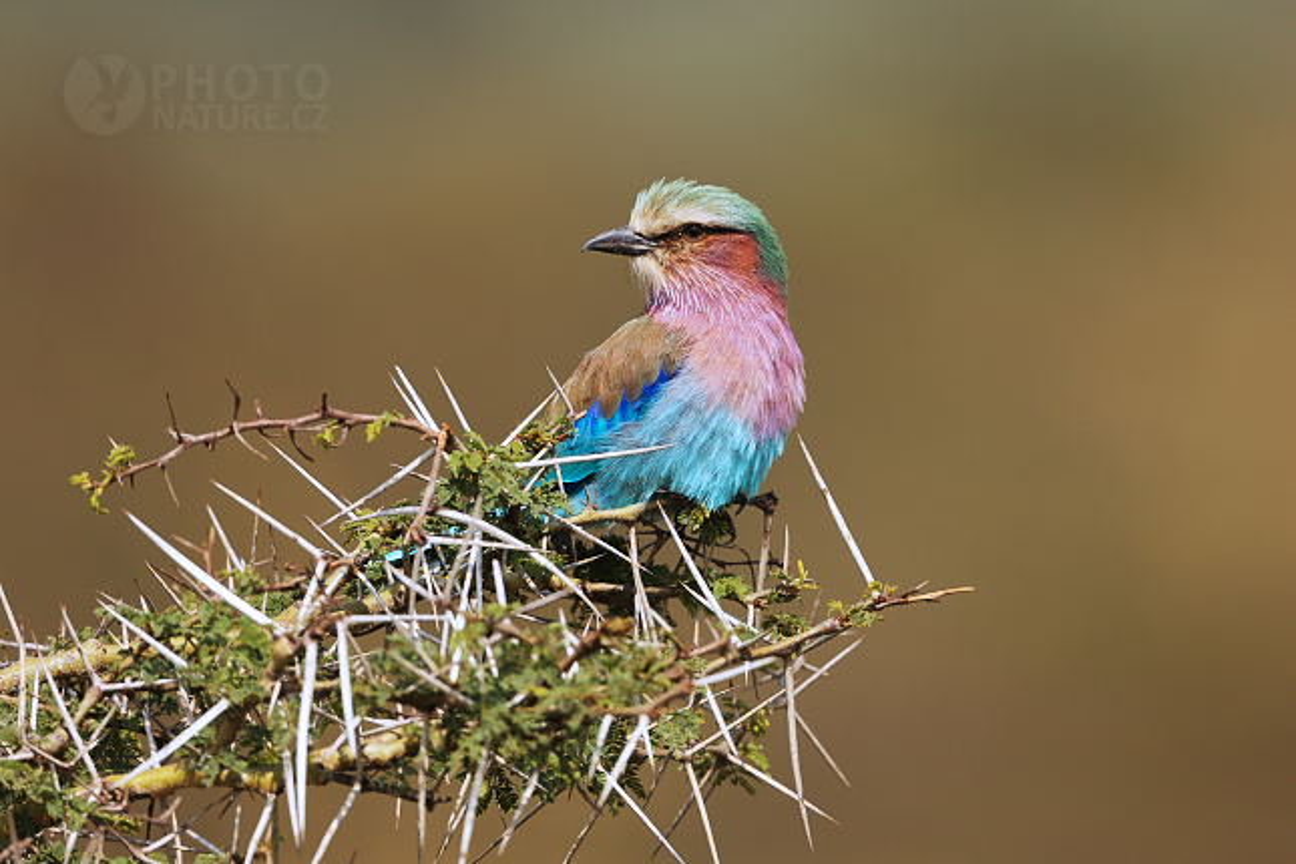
(1) Quick one: depth of pixel [553, 722] in centimeters? Format: JSON
Solution: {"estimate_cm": 57.7}
(2) How much farther from the viewer is the lilac-breasted roller at [688, 358] than pixel [394, 722] in centimeters? Format: JSON
Solution: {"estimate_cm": 33.8}
(3) Say the depth of pixel [676, 418]. I need it in centimeters. Format: JSON
Solution: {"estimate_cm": 90.8}
(4) Can you estimate how far the lilac-breasted roller at [688, 358] is from pixel [553, 722] in centimeters? Format: JSON
Solution: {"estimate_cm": 38.8}
